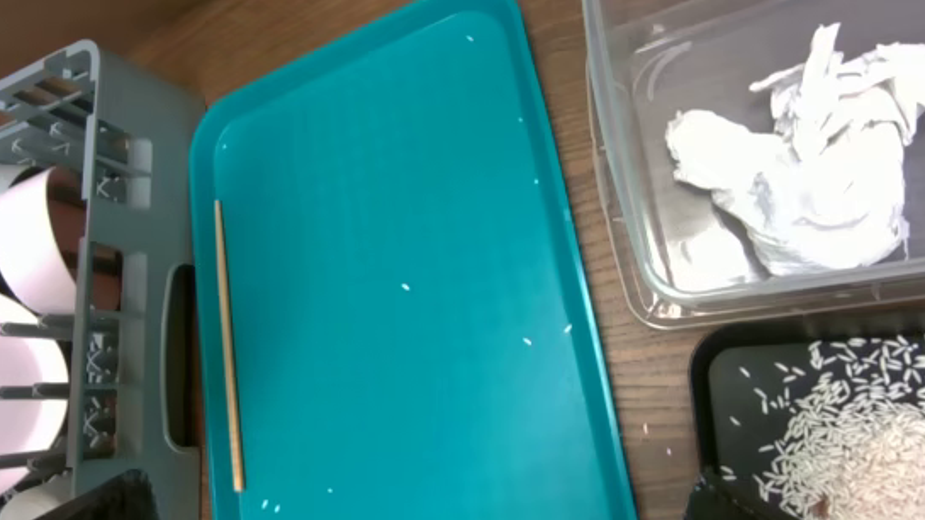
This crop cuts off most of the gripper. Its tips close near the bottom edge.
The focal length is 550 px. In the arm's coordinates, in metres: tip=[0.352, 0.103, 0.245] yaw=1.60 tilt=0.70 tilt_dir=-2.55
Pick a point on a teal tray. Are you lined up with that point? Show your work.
Teal tray: pixel (435, 497)
Where the gripper would land if it went straight down: (595, 420)
Error right in the picture: about -0.103 m
Error up in the picture: about -0.051 m
Picture right, in the arm's axes = (cos(yaw), sin(yaw)) = (cos(1.60), sin(1.60)) = (-0.029, 1.000)
Picture up, in the arm's axes = (-sin(yaw), cos(yaw)) = (-1.000, -0.029)
Move = error right * picture right + error up * picture up = -0.103 * (-0.029, 1.000) + (-0.051) * (-1.000, -0.029) = (0.054, -0.102) m
New position = tip + move = (0.352, 0.103) + (0.054, -0.102) = (0.406, 0.001) m
Distance to move = sqrt(0.054^2 + (-0.102)^2) = 0.115 m
Lined up (within 0.02 m)? 0.115 >= 0.02, so no
